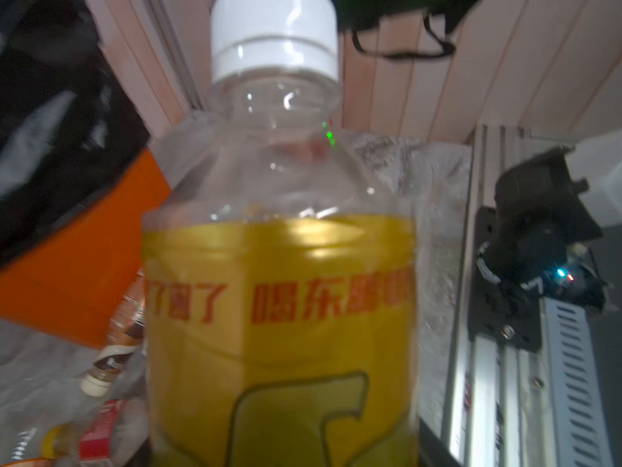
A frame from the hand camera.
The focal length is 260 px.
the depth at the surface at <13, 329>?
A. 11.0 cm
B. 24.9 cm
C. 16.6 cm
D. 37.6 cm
D
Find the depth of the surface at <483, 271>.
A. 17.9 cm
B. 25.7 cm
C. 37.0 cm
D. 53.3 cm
C
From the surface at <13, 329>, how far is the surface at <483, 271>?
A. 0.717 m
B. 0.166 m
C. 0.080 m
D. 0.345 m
A
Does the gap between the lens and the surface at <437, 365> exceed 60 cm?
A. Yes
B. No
B
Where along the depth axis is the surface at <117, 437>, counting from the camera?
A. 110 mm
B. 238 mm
B
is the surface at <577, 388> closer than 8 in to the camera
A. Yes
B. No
B
